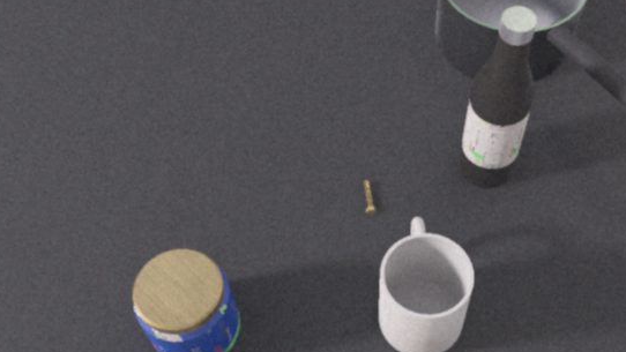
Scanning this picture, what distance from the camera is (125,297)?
2.696 feet

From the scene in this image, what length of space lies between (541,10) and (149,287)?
0.60 meters

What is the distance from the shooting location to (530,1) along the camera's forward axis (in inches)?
39.54

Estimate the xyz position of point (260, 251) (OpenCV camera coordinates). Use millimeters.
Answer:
(-55, 79, 841)

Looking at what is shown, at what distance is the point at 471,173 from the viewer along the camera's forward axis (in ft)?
2.80

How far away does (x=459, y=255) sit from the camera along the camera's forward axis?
28.52 inches

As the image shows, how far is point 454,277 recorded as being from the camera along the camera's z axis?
30.06 inches

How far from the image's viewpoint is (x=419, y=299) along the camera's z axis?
2.610ft

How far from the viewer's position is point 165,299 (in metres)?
0.71

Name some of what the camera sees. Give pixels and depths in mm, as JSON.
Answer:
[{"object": "mug", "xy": [425, 290], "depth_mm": 800}, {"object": "jar", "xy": [186, 307], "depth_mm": 707}, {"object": "bottle", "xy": [499, 104], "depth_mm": 745}]

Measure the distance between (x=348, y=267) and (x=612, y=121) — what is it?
35.4cm

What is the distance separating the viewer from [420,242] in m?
0.74

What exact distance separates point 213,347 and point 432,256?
22.3 cm

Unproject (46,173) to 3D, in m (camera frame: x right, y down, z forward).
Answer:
(-0.296, -0.002, 0.910)

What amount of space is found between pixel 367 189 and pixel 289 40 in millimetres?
241
